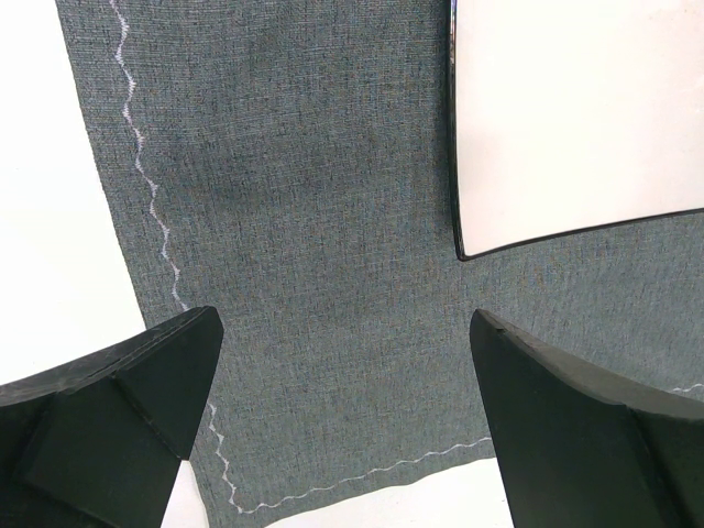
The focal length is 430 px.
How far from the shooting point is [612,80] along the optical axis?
0.712 ft

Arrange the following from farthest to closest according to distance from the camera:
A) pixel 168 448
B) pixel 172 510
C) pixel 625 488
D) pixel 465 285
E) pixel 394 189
pixel 172 510, pixel 465 285, pixel 394 189, pixel 168 448, pixel 625 488

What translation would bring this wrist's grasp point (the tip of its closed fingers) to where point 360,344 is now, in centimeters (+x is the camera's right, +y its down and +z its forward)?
(0.7, 3.0, 11.2)

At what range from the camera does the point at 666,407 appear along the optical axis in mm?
66

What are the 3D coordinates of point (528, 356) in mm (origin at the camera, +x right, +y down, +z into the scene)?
(40, 21, 99)

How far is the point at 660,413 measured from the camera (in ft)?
0.203

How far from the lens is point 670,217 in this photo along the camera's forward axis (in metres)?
0.280

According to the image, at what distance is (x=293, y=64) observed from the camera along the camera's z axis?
18.9 cm

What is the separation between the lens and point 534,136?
219 mm

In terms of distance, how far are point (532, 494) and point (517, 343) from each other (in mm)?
34

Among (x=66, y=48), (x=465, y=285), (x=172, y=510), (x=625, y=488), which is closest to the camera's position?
(x=625, y=488)

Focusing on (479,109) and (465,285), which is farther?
(465,285)

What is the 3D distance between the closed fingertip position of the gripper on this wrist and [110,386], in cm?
7.8

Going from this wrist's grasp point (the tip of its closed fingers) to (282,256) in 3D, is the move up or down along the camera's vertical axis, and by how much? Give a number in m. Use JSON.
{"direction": "up", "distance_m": 0.022}

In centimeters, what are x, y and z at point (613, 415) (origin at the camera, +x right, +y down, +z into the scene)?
(4.0, 2.3, 6.6)

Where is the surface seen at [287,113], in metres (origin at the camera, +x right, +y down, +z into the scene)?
(-0.032, -0.071, 0.197)

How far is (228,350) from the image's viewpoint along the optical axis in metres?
0.241

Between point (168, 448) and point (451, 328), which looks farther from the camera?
point (451, 328)

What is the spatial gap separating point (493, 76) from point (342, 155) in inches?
3.18

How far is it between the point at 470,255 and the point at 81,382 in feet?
0.617

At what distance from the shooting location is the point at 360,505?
0.326 meters

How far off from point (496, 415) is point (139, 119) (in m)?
0.180

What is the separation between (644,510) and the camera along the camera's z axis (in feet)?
0.208

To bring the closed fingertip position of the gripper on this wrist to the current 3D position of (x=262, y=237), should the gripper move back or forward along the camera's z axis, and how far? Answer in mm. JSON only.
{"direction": "forward", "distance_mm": 70}

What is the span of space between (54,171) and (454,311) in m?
0.220

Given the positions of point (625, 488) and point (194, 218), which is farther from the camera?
point (194, 218)

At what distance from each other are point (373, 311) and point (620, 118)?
0.170m
